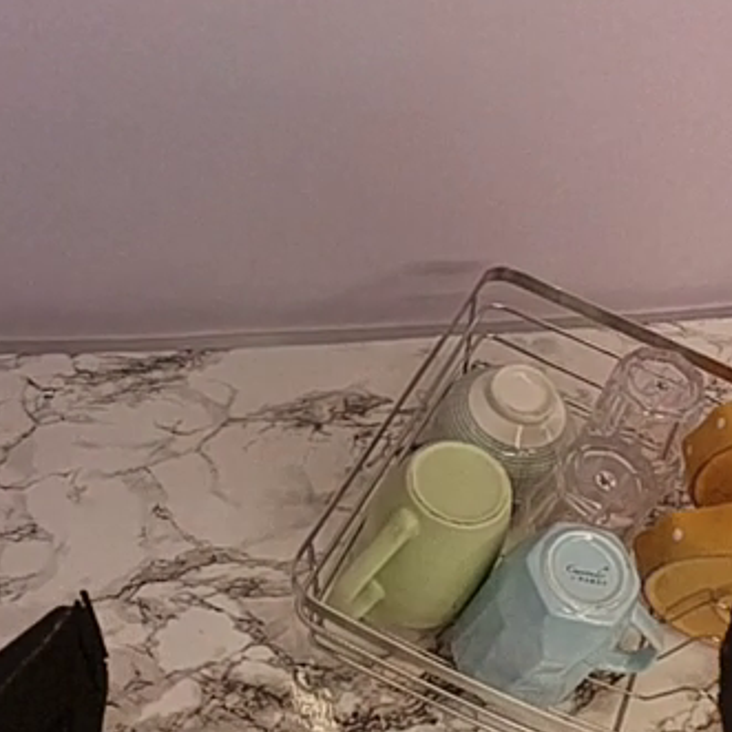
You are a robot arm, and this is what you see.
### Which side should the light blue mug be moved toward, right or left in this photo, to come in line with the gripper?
left

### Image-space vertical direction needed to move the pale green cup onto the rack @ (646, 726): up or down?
down

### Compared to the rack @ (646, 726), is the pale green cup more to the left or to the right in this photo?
left

